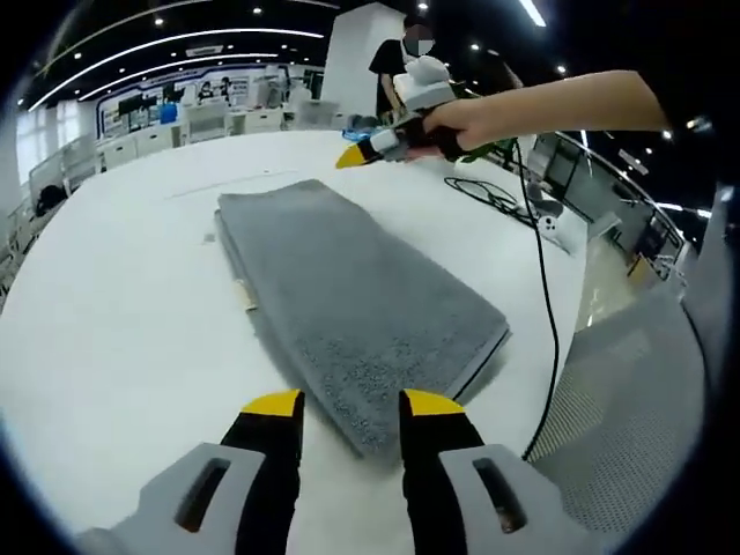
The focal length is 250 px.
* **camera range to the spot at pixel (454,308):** 211 millimetres.
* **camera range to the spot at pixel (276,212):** 303 millimetres.
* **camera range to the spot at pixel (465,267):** 310 millimetres.
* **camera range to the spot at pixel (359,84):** 2483 millimetres.
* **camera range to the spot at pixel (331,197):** 356 millimetres.
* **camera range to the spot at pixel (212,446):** 52 millimetres.
